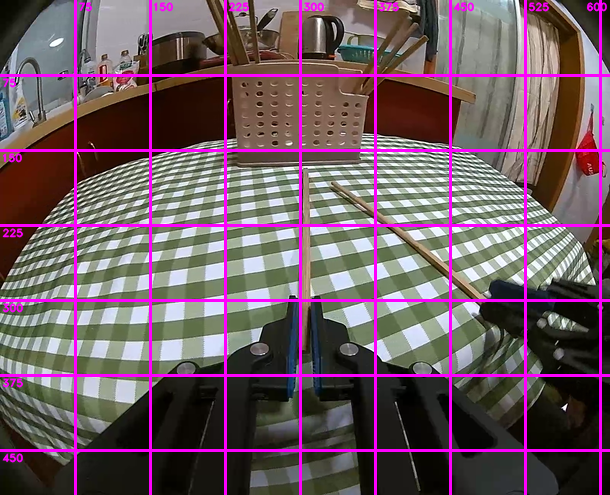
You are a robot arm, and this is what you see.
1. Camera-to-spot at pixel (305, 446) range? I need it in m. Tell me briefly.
0.083 meters from the camera.
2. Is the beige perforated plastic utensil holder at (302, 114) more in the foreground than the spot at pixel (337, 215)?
No
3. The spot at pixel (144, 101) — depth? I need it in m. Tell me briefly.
Estimated at 0.574 meters.
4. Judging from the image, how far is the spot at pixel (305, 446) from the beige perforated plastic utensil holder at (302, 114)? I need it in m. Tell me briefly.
Around 0.328 meters, point to point.
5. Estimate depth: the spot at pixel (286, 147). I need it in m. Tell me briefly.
Somewhere near 0.299 meters.
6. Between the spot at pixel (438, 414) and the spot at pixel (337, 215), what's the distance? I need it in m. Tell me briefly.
Best guess: 0.190 meters.
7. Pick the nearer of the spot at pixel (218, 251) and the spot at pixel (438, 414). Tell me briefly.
That's the spot at pixel (438, 414).
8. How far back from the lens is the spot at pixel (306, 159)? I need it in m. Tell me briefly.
About 0.316 meters.
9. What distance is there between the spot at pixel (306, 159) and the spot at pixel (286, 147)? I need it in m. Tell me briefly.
Just about 0.035 meters.
